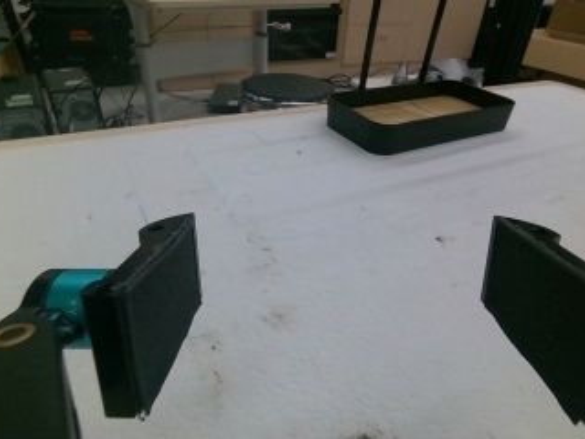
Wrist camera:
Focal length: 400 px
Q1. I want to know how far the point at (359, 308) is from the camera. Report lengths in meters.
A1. 0.209 meters or so.

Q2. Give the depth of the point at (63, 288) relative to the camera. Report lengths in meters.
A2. Its depth is about 0.076 meters.

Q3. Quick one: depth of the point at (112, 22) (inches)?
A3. Somewhere near 92.6 inches.

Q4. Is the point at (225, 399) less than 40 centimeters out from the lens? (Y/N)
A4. Y

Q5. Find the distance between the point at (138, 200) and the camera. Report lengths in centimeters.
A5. That's 28.6 centimeters.

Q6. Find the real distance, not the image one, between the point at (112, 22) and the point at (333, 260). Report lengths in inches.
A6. Around 104.5 inches, point to point.

